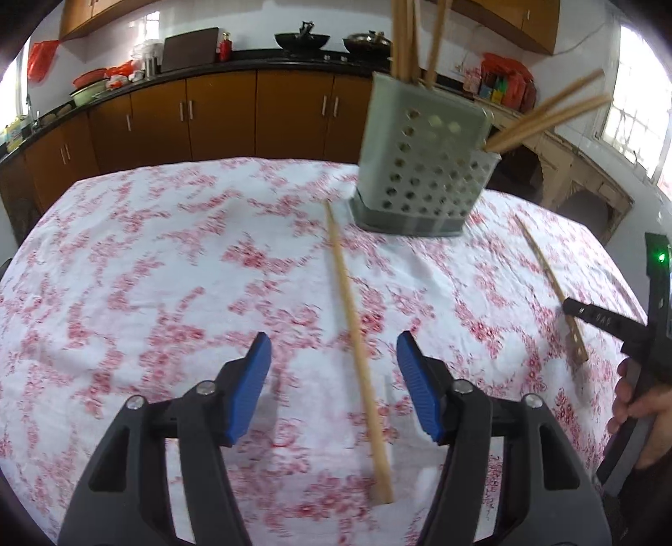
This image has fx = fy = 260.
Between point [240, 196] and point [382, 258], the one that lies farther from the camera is point [240, 196].
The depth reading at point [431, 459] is 4.4 inches.
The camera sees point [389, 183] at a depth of 8.2 inches.
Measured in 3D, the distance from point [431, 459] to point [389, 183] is 8.2 inches.
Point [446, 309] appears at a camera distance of 7.5 inches.
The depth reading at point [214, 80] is 35.1 inches.
